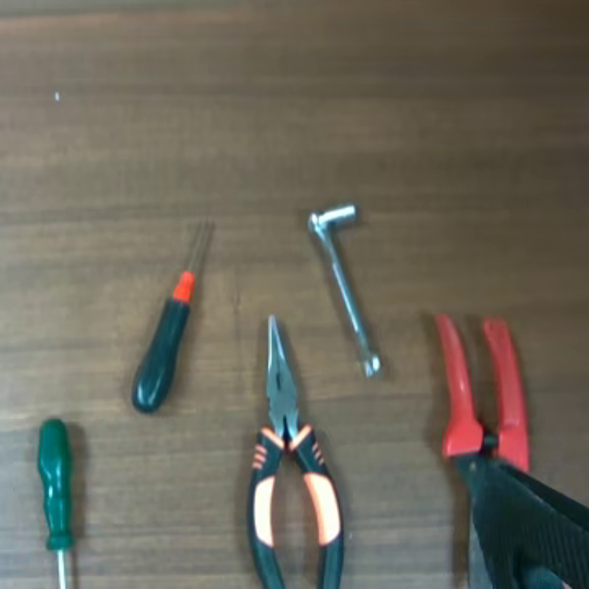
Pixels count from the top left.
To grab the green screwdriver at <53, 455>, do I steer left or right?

The answer is left.

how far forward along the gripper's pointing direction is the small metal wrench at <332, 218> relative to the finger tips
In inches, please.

About 12.2 in.

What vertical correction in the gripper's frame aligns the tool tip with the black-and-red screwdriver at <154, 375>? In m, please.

It's 0.112 m down in the gripper's frame.

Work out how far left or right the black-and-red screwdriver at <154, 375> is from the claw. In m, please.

Probably 0.040 m to the left.

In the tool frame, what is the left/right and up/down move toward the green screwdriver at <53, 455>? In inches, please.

To line the gripper up with the green screwdriver at <53, 455> in its own frame, it should move 3.8 in to the left and 5.6 in down.

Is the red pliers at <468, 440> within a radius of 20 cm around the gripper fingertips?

no

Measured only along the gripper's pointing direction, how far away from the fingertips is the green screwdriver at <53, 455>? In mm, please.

Approximately 167 mm.

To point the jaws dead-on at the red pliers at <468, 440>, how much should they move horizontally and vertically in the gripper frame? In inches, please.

The in-plane displacement from the gripper axis to the red pliers at <468, 440> amounts to 5.9 in to the right and 5.6 in down.

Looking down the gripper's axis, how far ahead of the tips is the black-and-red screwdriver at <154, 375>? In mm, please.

Close to 206 mm.

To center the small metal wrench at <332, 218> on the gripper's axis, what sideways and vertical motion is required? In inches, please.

It's 3.3 in to the right and 1.6 in down.

